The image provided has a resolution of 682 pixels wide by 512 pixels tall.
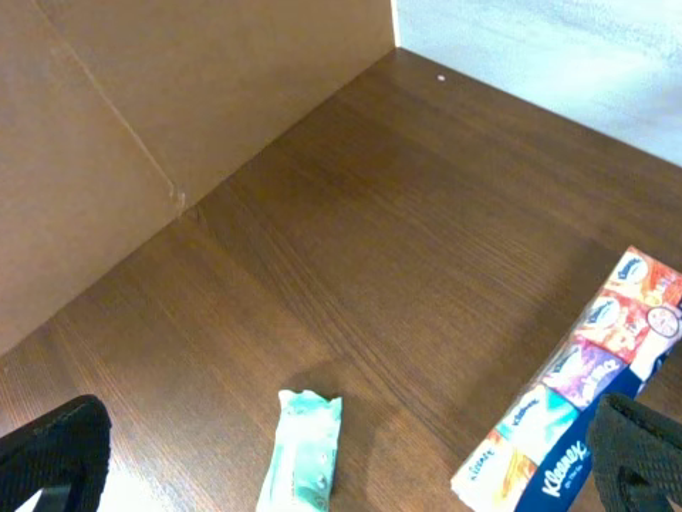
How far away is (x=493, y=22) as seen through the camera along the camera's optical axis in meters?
0.571

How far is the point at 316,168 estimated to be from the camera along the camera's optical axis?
0.625m

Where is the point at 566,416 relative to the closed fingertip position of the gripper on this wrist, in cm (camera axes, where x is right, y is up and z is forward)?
(16.7, -8.8, 24.4)

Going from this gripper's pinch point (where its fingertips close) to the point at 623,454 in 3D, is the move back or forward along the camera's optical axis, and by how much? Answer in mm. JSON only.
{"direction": "back", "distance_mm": 18}

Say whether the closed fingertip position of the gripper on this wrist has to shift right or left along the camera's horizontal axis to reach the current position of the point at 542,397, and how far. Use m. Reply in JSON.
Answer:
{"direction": "right", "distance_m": 0.153}

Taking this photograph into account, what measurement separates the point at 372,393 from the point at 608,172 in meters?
0.375

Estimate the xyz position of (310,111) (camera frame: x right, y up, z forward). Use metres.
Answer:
(-0.044, 0.214, 0.690)

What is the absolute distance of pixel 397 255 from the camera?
524 mm

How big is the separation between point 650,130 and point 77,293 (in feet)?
2.336

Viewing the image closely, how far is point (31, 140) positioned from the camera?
1.498ft

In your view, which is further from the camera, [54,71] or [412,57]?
[412,57]

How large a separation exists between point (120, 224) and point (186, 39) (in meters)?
0.229

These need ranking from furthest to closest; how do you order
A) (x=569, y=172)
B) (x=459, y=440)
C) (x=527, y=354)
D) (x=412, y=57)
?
(x=412, y=57), (x=569, y=172), (x=527, y=354), (x=459, y=440)

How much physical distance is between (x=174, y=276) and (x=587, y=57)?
1.802 ft

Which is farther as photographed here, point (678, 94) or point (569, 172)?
point (569, 172)

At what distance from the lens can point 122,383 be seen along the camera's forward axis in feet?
1.664

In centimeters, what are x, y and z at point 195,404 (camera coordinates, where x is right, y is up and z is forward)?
(-14.7, -15.1, 47.7)

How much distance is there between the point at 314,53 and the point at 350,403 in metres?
0.461

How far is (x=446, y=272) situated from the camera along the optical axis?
1.633 ft

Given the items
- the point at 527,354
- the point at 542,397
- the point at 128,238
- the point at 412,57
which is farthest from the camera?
the point at 412,57

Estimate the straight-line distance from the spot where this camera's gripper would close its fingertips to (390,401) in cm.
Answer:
35.9

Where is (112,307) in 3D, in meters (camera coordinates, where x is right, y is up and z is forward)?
(-0.272, -0.062, 0.567)

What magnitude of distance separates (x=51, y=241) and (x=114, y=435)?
20.41 inches

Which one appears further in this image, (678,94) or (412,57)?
(412,57)

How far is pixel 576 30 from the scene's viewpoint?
1.635 feet

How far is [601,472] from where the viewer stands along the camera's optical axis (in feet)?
0.277

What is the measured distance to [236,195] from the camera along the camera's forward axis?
62.7 cm
